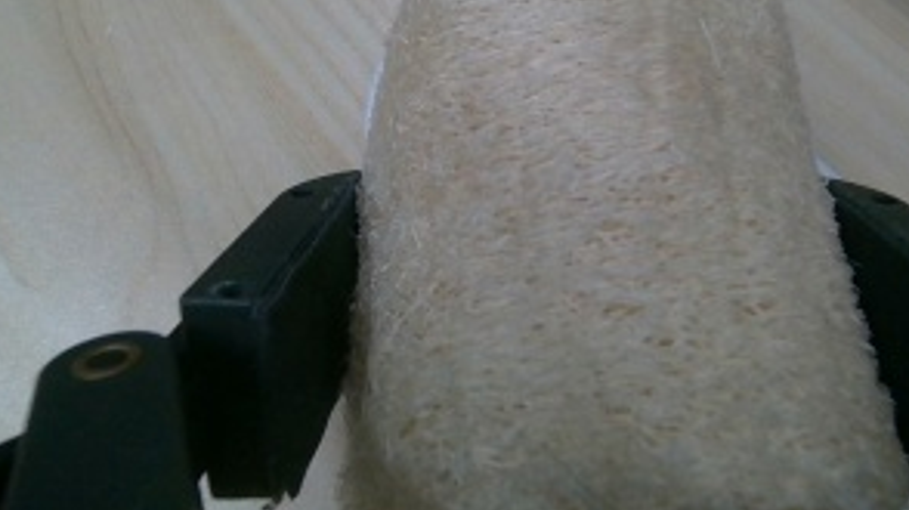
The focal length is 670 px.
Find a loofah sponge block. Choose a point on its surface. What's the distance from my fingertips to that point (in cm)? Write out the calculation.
Where the fingertips would meet: pixel (568, 205), depth ≈ 11.2 cm
Loofah sponge block: pixel (613, 384), depth ≈ 6.4 cm
Forward = object depth − fingertip depth = 6.4 − 11.2 = -4.8 cm
Right of the fingertips ≈ 0.1 cm
Down from the fingertips ≈ 1.4 cm
Straight-line distance = √(forward² + right² + down²) = √((-4.8)² + 0.1² + 1.4²) = 5.0 cm
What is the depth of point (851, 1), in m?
0.156
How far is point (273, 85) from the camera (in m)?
0.141
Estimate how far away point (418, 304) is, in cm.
7.3
